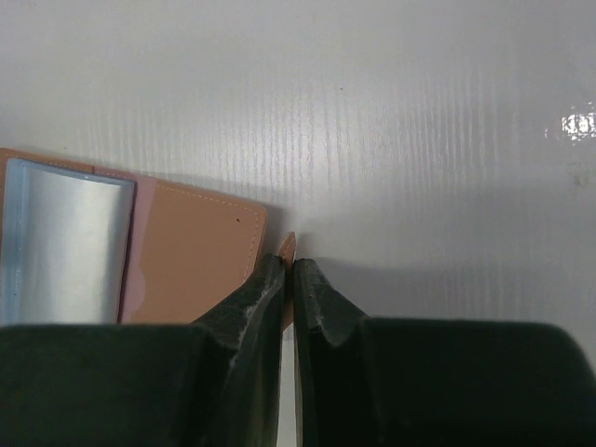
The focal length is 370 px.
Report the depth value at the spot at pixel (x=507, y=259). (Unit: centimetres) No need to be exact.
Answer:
15 centimetres or so.
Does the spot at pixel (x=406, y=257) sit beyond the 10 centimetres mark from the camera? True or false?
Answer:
true
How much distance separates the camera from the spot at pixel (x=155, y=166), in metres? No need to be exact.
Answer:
About 0.18 metres.
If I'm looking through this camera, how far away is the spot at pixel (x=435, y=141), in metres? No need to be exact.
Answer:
About 0.15 metres.
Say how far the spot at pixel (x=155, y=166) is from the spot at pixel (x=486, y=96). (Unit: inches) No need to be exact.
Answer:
The distance is about 6 inches.
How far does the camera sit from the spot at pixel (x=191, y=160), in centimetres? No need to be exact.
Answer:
Maybe 17 centimetres.
